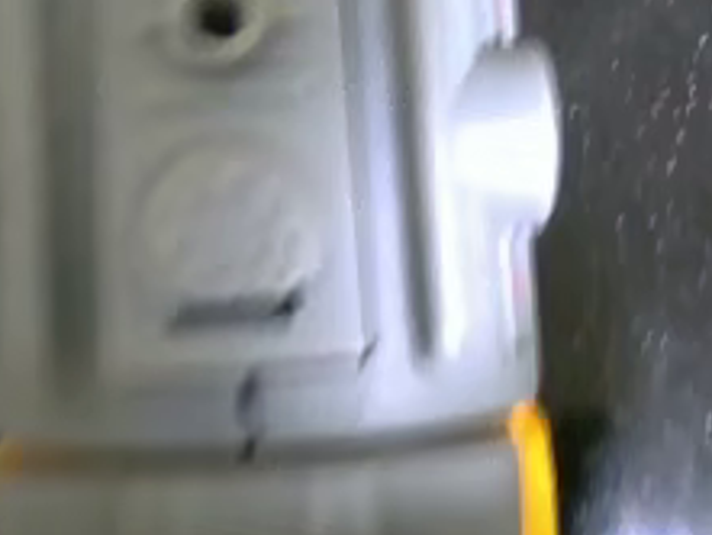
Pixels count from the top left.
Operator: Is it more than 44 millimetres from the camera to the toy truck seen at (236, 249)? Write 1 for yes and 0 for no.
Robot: 1
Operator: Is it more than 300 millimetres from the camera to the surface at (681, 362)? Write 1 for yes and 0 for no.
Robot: 0
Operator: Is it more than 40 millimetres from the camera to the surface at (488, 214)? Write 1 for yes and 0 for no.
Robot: 1
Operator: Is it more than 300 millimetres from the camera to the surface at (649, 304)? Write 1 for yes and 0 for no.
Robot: 0
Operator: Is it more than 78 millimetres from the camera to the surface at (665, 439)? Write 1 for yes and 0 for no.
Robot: 1
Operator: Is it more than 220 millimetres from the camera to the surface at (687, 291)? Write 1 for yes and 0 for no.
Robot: 0
